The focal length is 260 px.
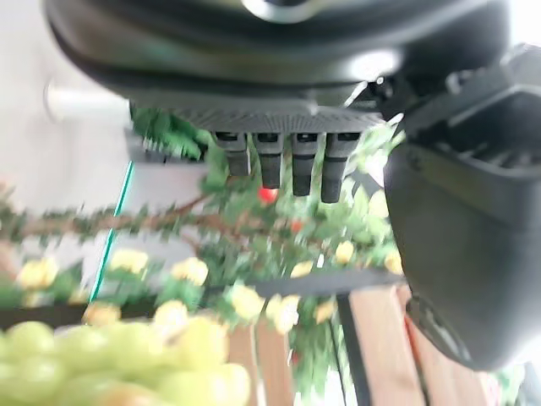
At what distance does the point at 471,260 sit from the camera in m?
0.063

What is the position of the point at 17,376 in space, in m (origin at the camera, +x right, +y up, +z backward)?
(-0.091, -0.056, -0.085)

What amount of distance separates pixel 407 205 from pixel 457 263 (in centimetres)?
2.0

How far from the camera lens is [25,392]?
83mm

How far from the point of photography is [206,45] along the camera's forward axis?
0.044 meters

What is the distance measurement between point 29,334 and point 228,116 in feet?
0.387

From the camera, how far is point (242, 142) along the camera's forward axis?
126 mm

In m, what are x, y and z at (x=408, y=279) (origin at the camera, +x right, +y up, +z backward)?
(0.043, -0.024, -0.089)

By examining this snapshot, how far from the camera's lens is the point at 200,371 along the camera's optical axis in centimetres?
10.2

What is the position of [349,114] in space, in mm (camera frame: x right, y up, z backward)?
(17, 25, -68)

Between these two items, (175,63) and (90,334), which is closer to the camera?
(175,63)

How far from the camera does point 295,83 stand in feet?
0.173

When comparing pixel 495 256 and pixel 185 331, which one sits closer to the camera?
pixel 495 256

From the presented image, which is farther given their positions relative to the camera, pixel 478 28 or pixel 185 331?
pixel 185 331

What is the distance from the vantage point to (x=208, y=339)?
0.384 feet

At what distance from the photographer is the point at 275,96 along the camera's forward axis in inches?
2.23

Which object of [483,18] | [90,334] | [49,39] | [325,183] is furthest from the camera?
[49,39]

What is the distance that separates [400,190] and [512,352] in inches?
1.99

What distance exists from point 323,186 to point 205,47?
13.0 cm

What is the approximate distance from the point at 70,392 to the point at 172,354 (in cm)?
3.3

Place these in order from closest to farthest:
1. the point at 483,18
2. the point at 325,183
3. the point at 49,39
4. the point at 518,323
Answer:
the point at 483,18, the point at 518,323, the point at 325,183, the point at 49,39

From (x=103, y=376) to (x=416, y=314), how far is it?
11.1 centimetres

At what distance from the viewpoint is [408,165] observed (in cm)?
7.1
